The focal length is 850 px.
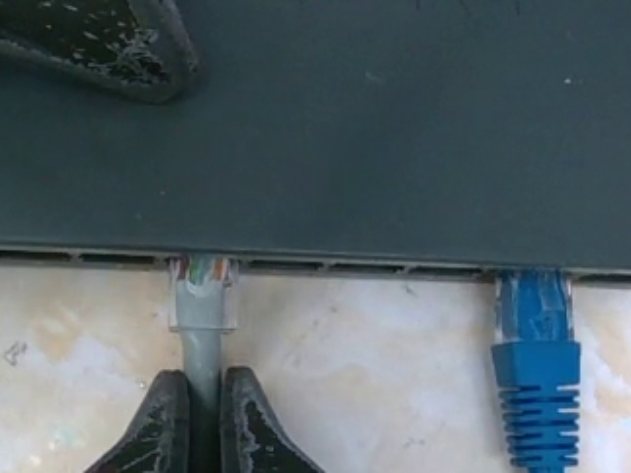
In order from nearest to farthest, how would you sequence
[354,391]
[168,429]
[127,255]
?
[168,429]
[127,255]
[354,391]

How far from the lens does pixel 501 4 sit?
156 millimetres

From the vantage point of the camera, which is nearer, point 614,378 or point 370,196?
point 370,196

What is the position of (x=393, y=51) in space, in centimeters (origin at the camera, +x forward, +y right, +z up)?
(14.9, 1.3, 3.2)

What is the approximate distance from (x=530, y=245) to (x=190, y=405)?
0.208 ft

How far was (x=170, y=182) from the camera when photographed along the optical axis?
0.136 metres

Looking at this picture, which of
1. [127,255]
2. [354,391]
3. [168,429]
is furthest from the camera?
[354,391]

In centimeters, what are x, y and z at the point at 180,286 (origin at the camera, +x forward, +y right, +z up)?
(13.9, -2.3, -0.8)

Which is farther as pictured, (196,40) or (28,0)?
(196,40)

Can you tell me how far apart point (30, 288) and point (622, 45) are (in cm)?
11.6

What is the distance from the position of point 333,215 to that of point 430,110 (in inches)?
1.02

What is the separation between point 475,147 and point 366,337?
0.134 feet

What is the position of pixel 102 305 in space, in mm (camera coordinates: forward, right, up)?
(153, -39, -13)

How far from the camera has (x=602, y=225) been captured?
5.82 inches

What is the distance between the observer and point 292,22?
0.484 ft

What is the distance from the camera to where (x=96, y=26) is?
0.118 m

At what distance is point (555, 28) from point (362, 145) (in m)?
0.043

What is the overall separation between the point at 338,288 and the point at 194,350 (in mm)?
36

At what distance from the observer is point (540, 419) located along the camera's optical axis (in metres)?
0.148

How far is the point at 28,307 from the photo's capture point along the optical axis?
15.0cm

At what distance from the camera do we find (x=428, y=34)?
15.2cm

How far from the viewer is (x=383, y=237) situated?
0.461 feet

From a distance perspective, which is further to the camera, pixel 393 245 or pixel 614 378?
pixel 614 378
